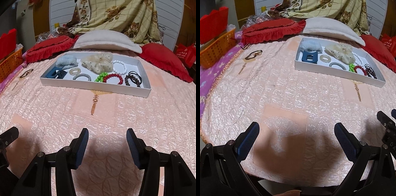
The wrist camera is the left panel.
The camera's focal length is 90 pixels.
Input: Estimate the distance from the camera to the white tray at <96, 88>. I need it in mm.
Output: 252
Input: Estimate the distance from the camera to the spot at <52, 113>. I need it in mm.
Output: 202
Input: Estimate the distance from the camera to the cream scrunchie at <99, 62>. I need it in mm.
Output: 314
Input: Estimate the distance from the camera to the light blue scrunchie at <66, 61>. I need it in mm.
Output: 327
Input: Estimate the distance from the camera to the spot at <44, 79>. I need it in mm.
Output: 261
Input: Estimate the distance from the camera to the spot at <164, 43>. I need it in mm.
Output: 844
